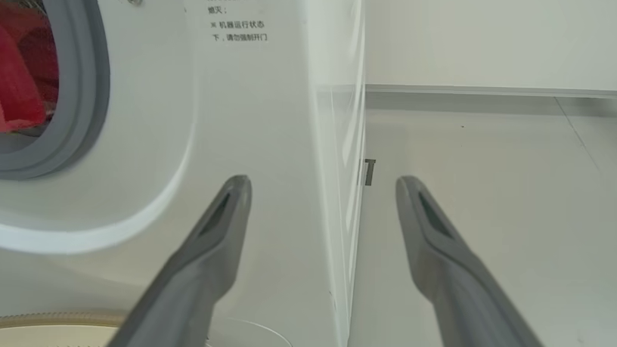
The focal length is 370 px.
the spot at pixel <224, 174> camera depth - 25.1 centimetres.
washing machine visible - Y.
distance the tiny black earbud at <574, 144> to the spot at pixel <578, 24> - Not found.
